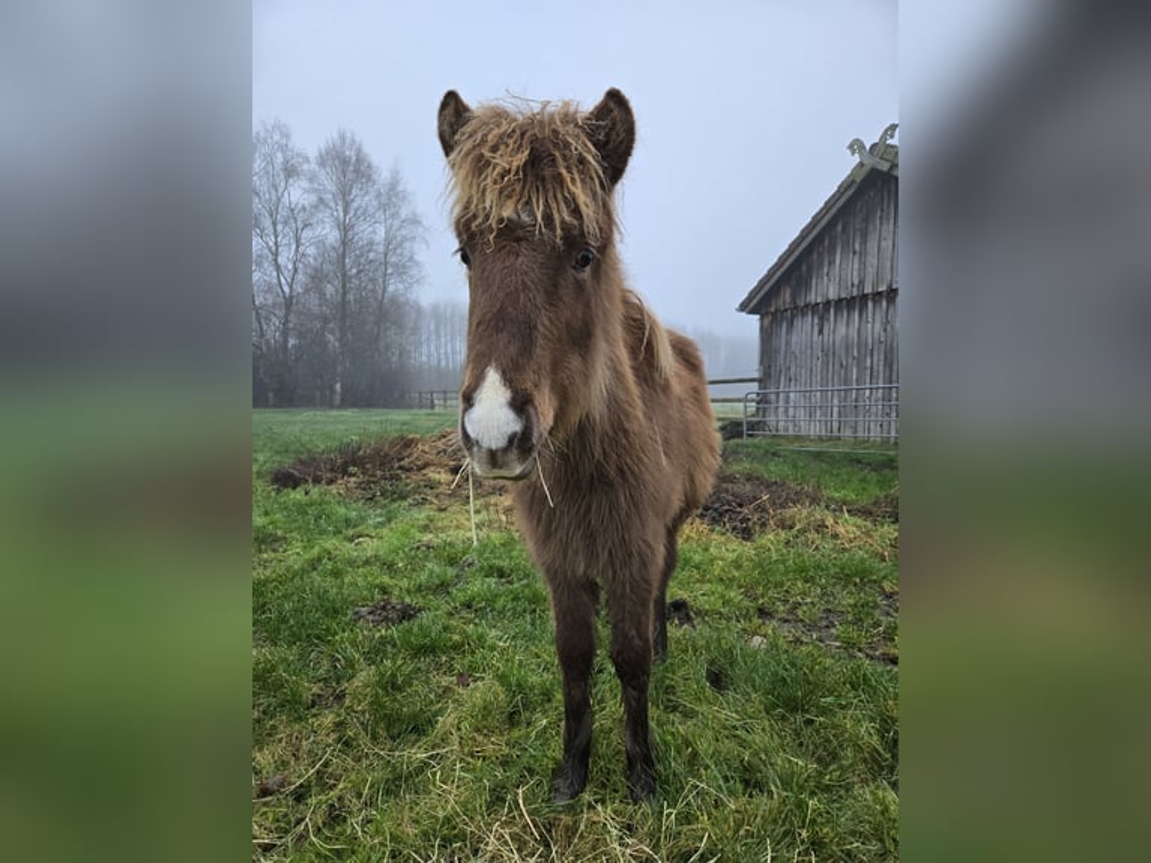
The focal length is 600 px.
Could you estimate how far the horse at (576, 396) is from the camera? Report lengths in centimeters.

Roughly 100.2 cm.

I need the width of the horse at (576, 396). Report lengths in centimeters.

Roughly 43.1 cm.

